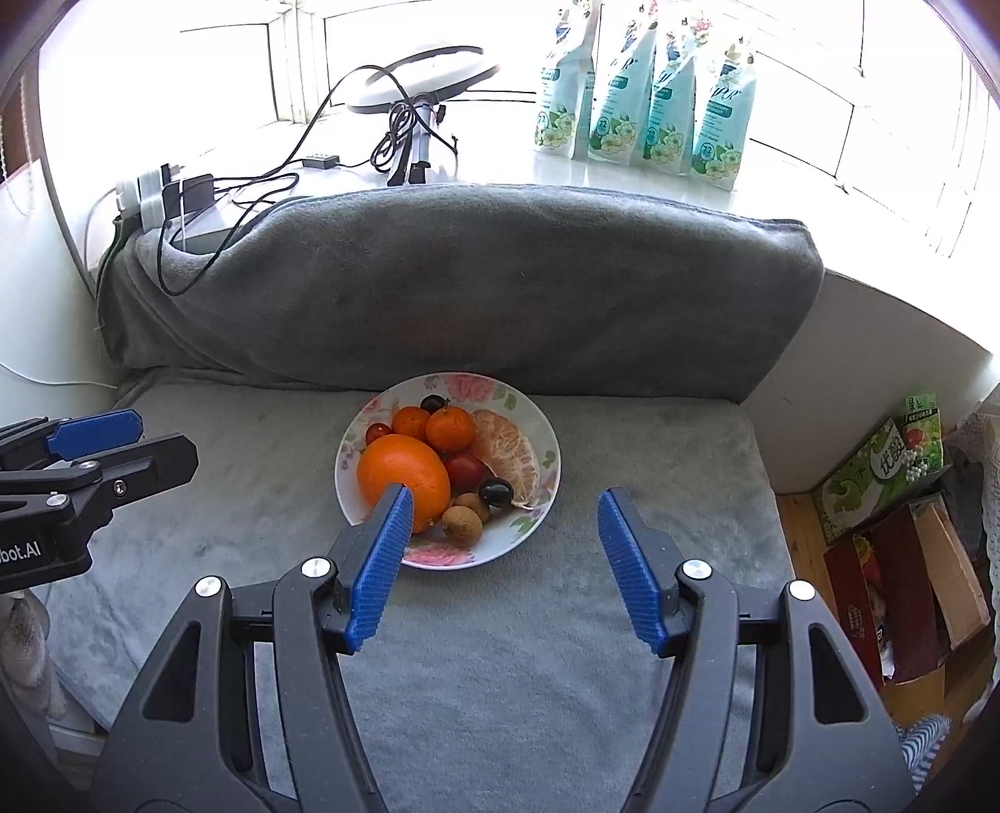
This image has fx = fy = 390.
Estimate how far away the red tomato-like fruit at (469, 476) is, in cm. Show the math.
Actual span: about 3.3 cm
Edges: (461, 451), (474, 491)
Apparent span = sqrt((474 - 461)^2 + (491 - 451)^2) = 42 px
Distance from the camera = focal length * actual span / apparent span = 390 * 3.3 / 42 = 30.6 cm
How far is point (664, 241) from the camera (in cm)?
24.5
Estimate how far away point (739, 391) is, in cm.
35.2
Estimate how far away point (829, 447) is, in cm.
45.2
